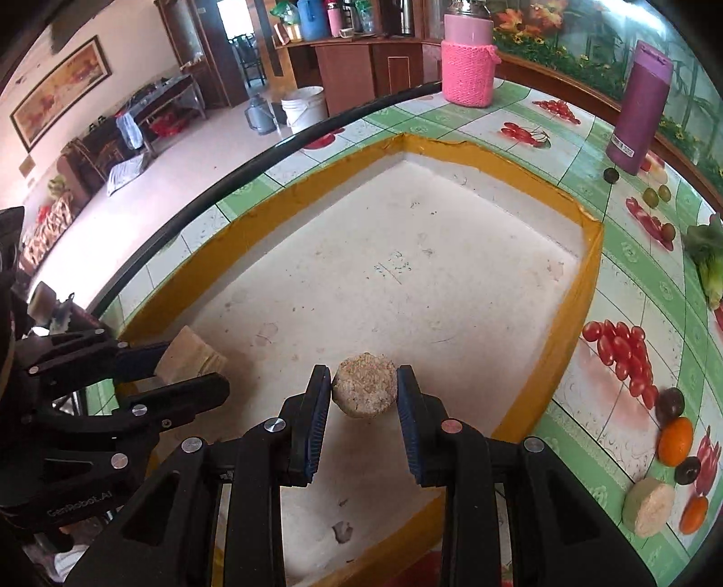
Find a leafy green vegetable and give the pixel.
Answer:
(710, 261)

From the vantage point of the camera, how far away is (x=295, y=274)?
0.182 metres

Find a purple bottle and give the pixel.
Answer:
(640,114)

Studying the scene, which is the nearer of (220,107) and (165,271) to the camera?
(165,271)

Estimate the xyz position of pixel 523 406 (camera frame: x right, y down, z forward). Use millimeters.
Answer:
(67, 43, 93)

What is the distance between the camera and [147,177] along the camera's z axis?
1.986 m

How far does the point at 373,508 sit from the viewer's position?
0.351 feet

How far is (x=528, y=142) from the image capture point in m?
0.247

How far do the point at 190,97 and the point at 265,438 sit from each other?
4.221 metres

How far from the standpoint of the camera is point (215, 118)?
2.453m

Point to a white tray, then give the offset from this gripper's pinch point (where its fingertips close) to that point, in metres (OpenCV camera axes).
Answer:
[451,279], offset (0.056, -0.050, 0.037)

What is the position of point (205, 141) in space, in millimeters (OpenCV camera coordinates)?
(-1515, -1581, 2097)

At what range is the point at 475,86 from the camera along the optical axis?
26.7cm

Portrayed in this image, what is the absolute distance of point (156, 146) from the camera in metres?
2.466

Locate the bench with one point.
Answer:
(632, 279)

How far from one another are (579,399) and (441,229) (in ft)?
0.485

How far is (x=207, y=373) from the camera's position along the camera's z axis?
0.117m

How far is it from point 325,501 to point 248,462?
77 mm

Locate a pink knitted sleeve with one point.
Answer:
(467, 58)

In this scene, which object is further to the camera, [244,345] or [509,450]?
[244,345]

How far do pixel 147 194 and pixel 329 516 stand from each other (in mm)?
2698

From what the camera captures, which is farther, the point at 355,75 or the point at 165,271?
the point at 355,75
